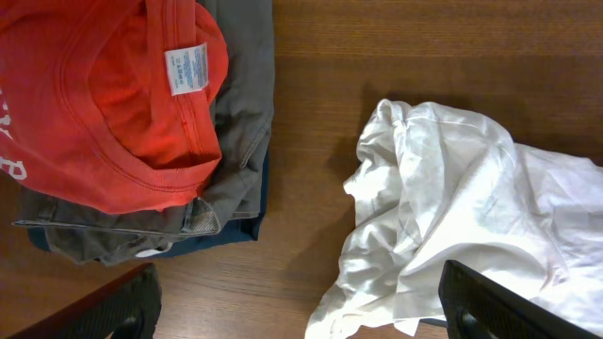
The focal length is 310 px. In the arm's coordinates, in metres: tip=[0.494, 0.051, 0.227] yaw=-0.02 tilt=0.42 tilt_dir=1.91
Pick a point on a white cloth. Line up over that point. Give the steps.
White cloth: pixel (476, 199)
Spot straight below the gripper: (335, 188)
Error right in the image ≈ 0.120 m
Error up in the image ≈ 0.000 m
Image right, in the arm's axes = (cos(yaw), sin(yaw)) = (cos(-0.02), sin(-0.02)) = (1.000, -0.020)
Image up, in the arm's axes = (-sin(yaw), cos(yaw)) = (0.020, 1.000)
Move = error right × image right + error up × image up = 0.120 × (1.000, -0.020) + 0.000 × (0.020, 1.000) = (0.120, -0.002) m
New position = tip + move = (0.494, 0.051) + (0.120, -0.002) = (0.614, 0.049) m
Distance to move = √(0.120² + (-0.002)²) = 0.120 m
Lined up to begin with (within 0.02 m)? 0.120 ≥ 0.02, so no
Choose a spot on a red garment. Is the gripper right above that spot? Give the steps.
Red garment: pixel (109, 147)
Spot straight below the gripper: (335, 188)
Error right in the image ≈ -0.179 m
Error up in the image ≈ 0.041 m
Image right, in the arm's axes = (cos(yaw), sin(yaw)) = (cos(-0.02), sin(-0.02)) = (1.000, -0.020)
Image up, in the arm's axes = (-sin(yaw), cos(yaw)) = (0.020, 1.000)
Move = error right × image right + error up × image up = -0.179 × (1.000, -0.020) + 0.041 × (0.020, 1.000) = (-0.178, 0.045) m
New position = tip + move = (0.494, 0.051) + (-0.178, 0.045) = (0.316, 0.096) m
Distance to move = √((-0.178)² + 0.045²) = 0.184 m
Lined up (within 0.02 m)? 0.184 ≥ 0.02, so no
